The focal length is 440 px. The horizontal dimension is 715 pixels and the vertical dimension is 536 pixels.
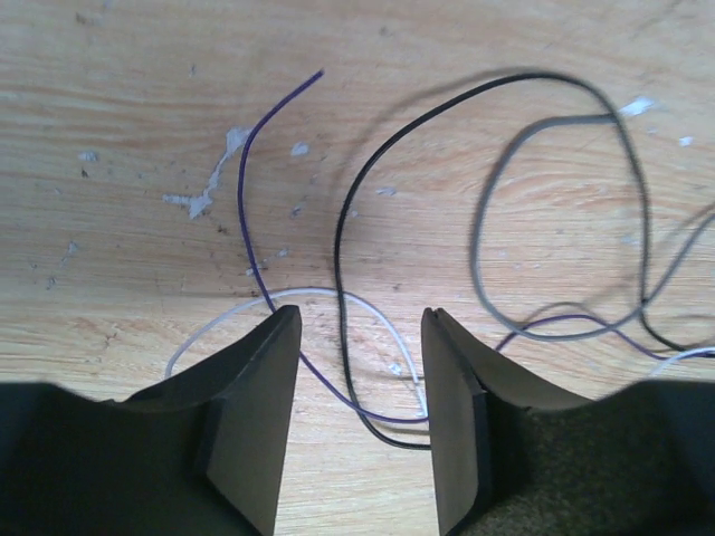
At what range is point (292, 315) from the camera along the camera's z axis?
0.13m

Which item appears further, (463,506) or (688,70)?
(688,70)

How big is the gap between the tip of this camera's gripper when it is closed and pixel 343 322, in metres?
0.04

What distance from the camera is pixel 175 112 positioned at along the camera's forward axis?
0.16m

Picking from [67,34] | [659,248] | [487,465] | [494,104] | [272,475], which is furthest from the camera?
[659,248]

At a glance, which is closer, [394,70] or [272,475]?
[272,475]

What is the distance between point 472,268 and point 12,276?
0.605 ft

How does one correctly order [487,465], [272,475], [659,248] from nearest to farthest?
[487,465]
[272,475]
[659,248]

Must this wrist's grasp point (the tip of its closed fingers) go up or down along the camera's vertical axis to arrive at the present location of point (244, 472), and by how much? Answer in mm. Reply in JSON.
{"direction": "down", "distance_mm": 20}

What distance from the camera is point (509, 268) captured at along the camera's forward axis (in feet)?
0.68

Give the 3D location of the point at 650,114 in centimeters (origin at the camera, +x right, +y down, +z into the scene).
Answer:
(13.9, -7.3, 20.5)

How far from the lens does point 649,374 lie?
0.807ft

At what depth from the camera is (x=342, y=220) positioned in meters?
0.18

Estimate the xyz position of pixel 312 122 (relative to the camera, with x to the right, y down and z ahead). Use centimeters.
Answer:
(-1.8, -5.7, 17.0)

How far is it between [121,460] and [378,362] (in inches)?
6.34

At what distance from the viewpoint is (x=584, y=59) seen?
190 millimetres

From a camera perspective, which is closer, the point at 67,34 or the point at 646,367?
the point at 67,34

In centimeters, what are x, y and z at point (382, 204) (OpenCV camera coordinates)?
(1.0, -2.7, 18.5)

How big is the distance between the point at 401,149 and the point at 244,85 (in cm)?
6.6

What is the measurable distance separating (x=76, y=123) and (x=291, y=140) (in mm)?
75

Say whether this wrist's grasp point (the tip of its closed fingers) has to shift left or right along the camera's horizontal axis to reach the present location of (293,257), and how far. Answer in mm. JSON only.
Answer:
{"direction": "left", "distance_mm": 21}

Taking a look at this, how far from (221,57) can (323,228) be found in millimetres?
73

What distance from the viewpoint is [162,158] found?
6.31 inches

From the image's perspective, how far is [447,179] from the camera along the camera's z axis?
0.19 m

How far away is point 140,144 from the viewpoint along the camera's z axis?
15.7 cm

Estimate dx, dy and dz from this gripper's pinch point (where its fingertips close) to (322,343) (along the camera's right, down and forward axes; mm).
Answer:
(-10, 15, 44)

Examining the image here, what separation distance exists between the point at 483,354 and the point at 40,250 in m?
0.16
